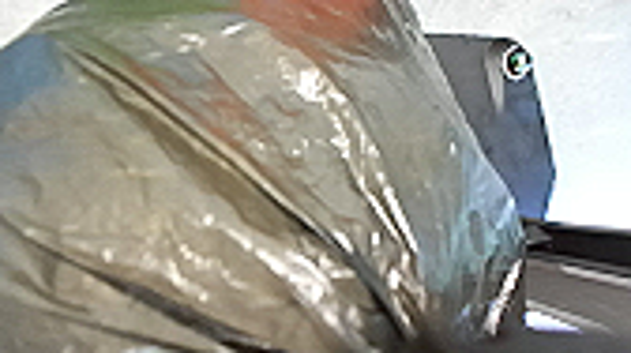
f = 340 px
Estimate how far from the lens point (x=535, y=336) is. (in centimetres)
7.0cm
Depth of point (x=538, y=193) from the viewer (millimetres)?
545mm
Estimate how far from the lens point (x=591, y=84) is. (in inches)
45.3in
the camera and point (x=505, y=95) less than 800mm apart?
yes
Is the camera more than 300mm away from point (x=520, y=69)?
yes
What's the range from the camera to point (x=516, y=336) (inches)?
2.8in
